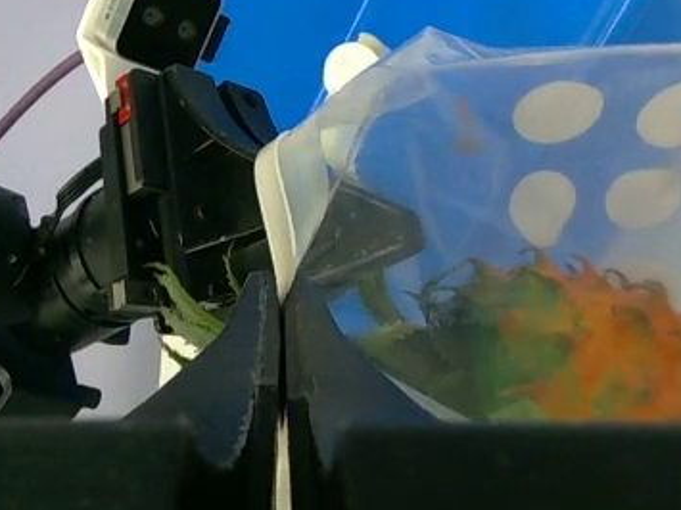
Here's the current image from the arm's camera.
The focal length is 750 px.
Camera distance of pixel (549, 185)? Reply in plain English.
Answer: Estimated at 204 mm.
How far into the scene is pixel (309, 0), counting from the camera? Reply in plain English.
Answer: Depth: 630 mm.
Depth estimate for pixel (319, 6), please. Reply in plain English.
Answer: Its depth is about 635 mm.
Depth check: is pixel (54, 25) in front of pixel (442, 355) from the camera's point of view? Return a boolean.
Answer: false
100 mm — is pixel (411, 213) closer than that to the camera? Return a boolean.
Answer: false
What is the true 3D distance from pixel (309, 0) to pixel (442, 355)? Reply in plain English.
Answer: Roughly 524 mm in a straight line.
